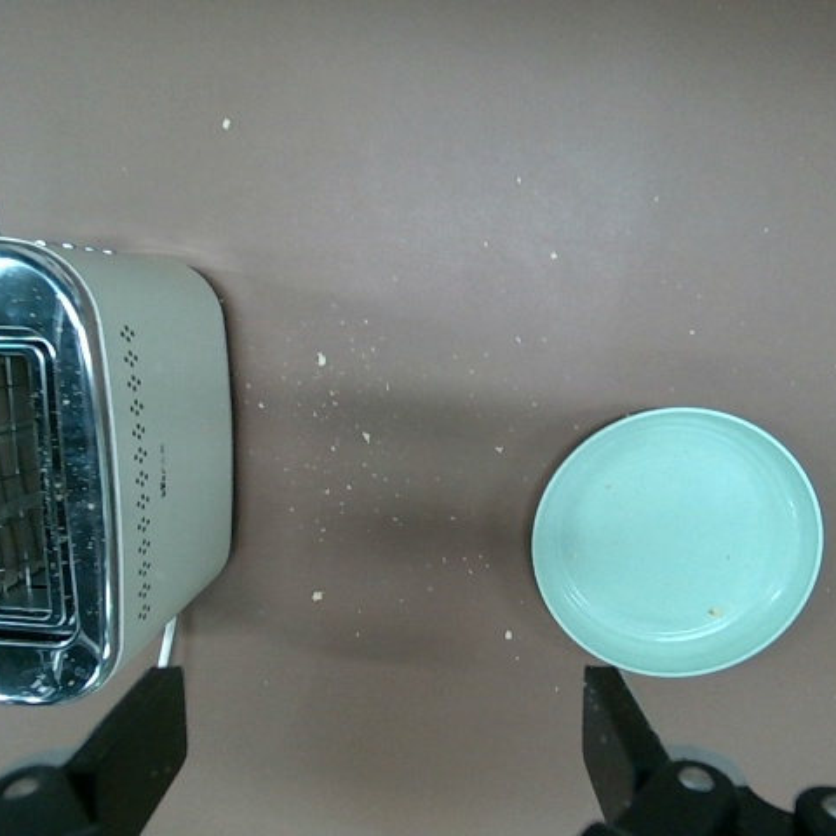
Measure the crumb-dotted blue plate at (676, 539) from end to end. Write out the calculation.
Physical size ≈ 20.0 cm
Endpoints: (533, 541), (822, 541)
Size in pixels = 822 - 533 = 289 px
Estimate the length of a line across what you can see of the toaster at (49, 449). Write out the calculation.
Physical size ≈ 24.2 cm
Endpoints: (49, 242), (49, 702)
Size in pixels = 702 - 242 = 460 px
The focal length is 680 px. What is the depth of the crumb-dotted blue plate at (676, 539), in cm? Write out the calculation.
Depth = focal length · physical size / size in pixels = 680 · 20.0 / 289 = 47.1 cm
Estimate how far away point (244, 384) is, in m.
0.505
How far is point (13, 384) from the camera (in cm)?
36.3
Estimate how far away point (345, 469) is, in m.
0.509
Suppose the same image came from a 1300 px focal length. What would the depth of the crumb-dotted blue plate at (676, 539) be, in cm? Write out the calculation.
Depth = focal length · physical size / size in pixels = 1300 · 20.0 / 289 = 90.0 cm
